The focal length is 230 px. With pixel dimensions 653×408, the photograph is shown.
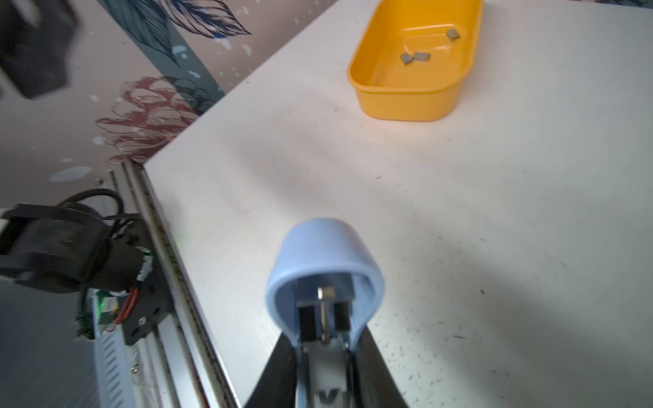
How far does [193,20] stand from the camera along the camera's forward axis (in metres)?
0.496

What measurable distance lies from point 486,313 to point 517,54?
1.177ft

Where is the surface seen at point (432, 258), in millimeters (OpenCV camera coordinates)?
(117, 60, 252)

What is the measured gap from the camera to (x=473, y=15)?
1.155 feet

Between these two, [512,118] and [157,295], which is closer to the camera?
[512,118]

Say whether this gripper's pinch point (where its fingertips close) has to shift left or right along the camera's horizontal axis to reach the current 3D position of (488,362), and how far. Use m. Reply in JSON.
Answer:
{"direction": "right", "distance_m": 0.143}

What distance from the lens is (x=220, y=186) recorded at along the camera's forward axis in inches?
15.89

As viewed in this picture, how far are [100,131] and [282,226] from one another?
482 millimetres

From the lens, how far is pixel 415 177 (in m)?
0.301

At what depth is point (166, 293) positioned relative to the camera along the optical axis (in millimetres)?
323

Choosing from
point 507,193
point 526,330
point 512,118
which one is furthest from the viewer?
point 512,118

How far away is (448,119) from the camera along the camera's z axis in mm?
327

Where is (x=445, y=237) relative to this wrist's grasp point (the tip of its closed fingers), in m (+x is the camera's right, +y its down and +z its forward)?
(0.136, -0.011, 0.163)

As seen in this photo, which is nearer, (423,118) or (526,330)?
(526,330)

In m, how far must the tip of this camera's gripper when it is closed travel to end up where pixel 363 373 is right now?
0.029

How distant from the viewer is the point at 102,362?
1.007 ft

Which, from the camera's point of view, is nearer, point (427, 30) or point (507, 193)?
point (507, 193)

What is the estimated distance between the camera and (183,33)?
0.496m

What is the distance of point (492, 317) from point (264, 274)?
0.252 m

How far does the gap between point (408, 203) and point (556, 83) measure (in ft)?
0.828

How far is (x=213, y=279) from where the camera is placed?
0.321 metres

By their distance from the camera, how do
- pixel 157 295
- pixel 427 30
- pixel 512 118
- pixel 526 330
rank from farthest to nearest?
pixel 427 30 > pixel 157 295 > pixel 512 118 > pixel 526 330

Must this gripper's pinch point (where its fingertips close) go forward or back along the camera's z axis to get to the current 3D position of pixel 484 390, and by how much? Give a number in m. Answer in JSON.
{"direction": "forward", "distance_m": 0.099}

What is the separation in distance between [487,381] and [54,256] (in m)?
0.440

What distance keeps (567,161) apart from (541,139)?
3.5 cm

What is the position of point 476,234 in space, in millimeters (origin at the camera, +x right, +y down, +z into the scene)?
(164, 35, 249)

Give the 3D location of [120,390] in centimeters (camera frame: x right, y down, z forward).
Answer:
(-25.3, 22.0, 28.2)
